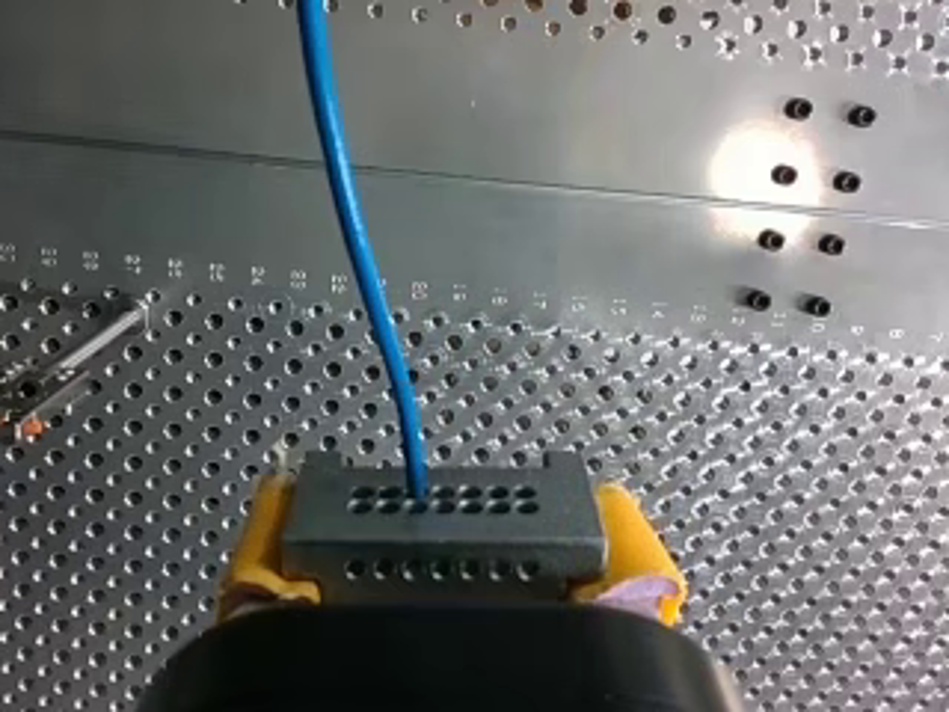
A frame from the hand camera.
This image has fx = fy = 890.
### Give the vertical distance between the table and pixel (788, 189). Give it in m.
about 0.000m

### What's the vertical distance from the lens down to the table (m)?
about 0.433m

